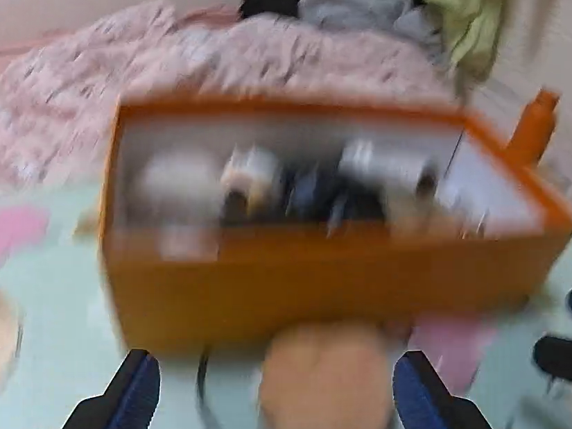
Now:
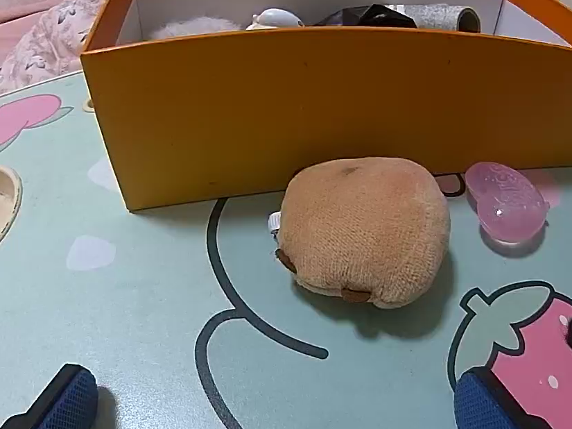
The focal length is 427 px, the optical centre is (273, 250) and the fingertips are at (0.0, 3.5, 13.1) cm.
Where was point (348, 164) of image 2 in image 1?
[319, 344]
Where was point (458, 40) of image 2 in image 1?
[415, 245]
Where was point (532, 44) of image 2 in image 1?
[475, 240]
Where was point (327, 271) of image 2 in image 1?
out of view
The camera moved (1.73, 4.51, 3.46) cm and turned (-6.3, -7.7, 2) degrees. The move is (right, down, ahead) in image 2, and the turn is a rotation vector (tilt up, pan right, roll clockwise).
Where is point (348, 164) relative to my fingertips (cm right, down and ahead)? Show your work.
Match in image 1: (319, 344)
Lens distortion: small
Corrected for the turn = (319, 344) rotated by (6.3, 7.7, -2) degrees = (379, 295)
Parallax in y = 295 - 164 = 131 px
Pixels from centre = 295 - 250 = 45 px
Depth = (focal length * move down - pixels from centre * move ahead) / parallax = (427 * 4.51 - 45 * 3.46) / 131 = (1925.77 - 155.7) / 131 = 1770.07 / 131 = 13.5 cm
Right of the camera = (x - centre x) * depth / focal length = (348 - 273) * 13.5 / 427 = 2.4 cm
Down from the camera = (y - centre y) * depth / focal length = (164 - 250) * 13.5 / 427 = -2.7 cm
From the fingertips = (right, down, depth) - fingertips = (2.4, -2.7, 13.5) - (0.0, 3.5, 13.1) = (2.4, -6.2, 0.4) cm
Between the fingers? no
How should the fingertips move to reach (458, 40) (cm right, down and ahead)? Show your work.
Match in image 1: (415, 245)
Lens distortion: too large to triangulate
Depth by eye ≈ 12.1 cm
Right of the camera ≈ 6.2 cm
Down from the camera ≈ -7.0 cm
From the fingertips = (right, down, depth) - fingertips = (6.2, -7.0, 12.1) - (0.0, 3.5, 13.1) = (6.2, -10.5, -1.0) cm
Between the fingers? no
